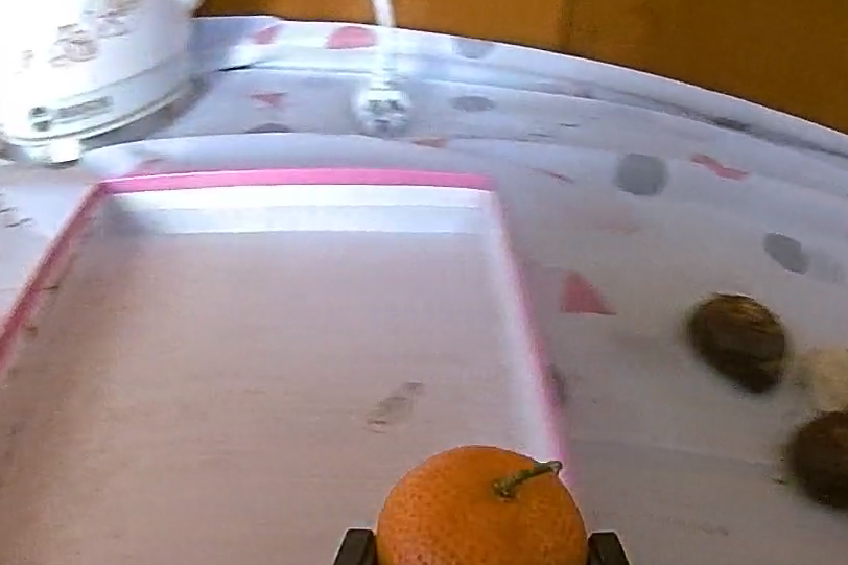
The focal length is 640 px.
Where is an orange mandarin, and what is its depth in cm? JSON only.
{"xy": [481, 546], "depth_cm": 10.0}
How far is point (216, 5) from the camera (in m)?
0.421
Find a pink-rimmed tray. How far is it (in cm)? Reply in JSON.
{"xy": [318, 181], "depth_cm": 27.1}
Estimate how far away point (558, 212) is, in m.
0.318
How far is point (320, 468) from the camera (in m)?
0.196
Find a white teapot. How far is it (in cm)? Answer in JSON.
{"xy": [77, 6], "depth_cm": 26.6}
